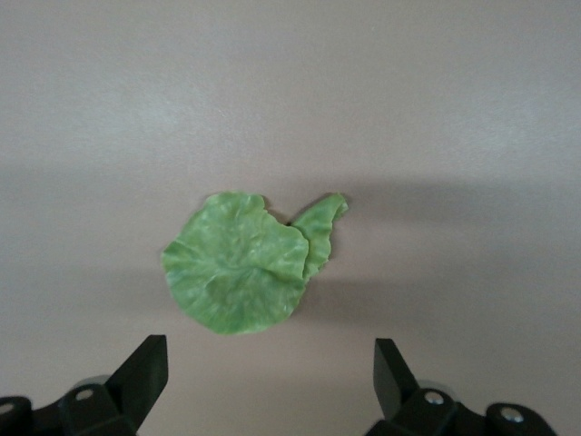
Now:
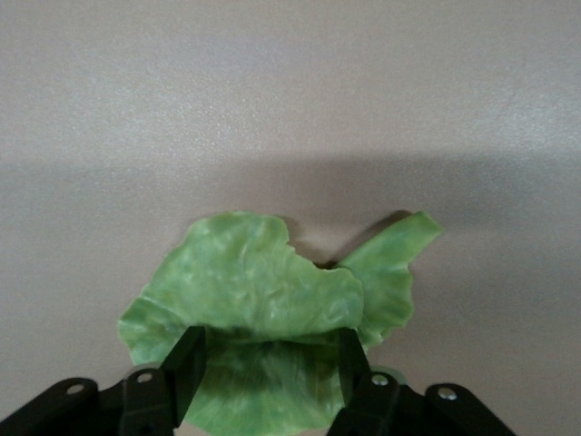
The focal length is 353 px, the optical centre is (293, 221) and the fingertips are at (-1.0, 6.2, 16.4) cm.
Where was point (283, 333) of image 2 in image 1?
[258, 263]
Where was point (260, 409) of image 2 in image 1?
[242, 312]
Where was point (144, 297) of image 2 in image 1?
[177, 240]
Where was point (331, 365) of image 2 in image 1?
[287, 284]
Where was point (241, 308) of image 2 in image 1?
[235, 247]
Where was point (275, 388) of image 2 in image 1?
[253, 298]
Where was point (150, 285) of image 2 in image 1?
[181, 233]
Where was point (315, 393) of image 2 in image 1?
[277, 301]
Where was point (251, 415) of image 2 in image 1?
[237, 316]
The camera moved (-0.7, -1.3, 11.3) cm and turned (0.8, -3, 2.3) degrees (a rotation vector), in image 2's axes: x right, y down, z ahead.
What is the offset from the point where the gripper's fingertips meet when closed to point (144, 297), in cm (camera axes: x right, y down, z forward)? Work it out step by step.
Same point in image 1: (177, 240)
Lens distortion: small
Corrected for the turn = (177, 240) rotated by (-0.8, 3, -2.3) degrees = (198, 249)
Parallax in x = 198 − 144 = 54 px
Pixels from centre = 198 − 293 = -95 px
Depth = (focal length × move right − pixels from centre × move ahead) ÷ parallax = (353 × (-0.7) − (-95) × 11.3) ÷ 54 = (-247.1 − (-1073.5)) ÷ 54 = 826.4 ÷ 54 = 15.3 cm
Right of the camera = (x − centre x) × depth ÷ focal length = (144 − 293) × 15.3 ÷ 353 = -6.5 cm
Down from the camera = (y − centre y) × depth ÷ focal length = (297 − 221) × 15.3 ÷ 353 = 3.3 cm
Offset = (right, down, depth) − fingertips = (-6.5, 3.3, 15.3) − (-1.0, 6.2, 16.4) = (-5.5, -2.9, -1.1) cm
Between the fingers? no
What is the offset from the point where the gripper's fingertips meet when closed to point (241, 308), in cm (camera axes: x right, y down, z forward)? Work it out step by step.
Same point in image 1: (235, 247)
Lens distortion: small
Corrected for the turn = (235, 247) rotated by (-0.8, 3, -2.3) degrees = (255, 254)
Parallax in y = 254 − 308 = -54 px
Pixels from centre = 254 − 221 = 33 px
Depth = (focal length × move down − pixels from centre × move ahead) ÷ parallax = (353 × (-1.3) − 33 × 11.3) ÷ (-54) = (-458.9 − 372.9) ÷ (-54) = -831.8 ÷ (-54) = 15.4 cm
Right of the camera = (x − centre x) × depth ÷ focal length = (241 − 293) × 15.4 ÷ 353 = -2.3 cm
Down from the camera = (y − centre y) × depth ÷ focal length = (308 − 221) × 15.4 ÷ 353 = 3.8 cm
Offset = (right, down, depth) − fingertips = (-2.3, 3.8, 15.4) − (-1.0, 6.2, 16.4) = (-1.3, -2.4, -1.0) cm
Between the fingers? no
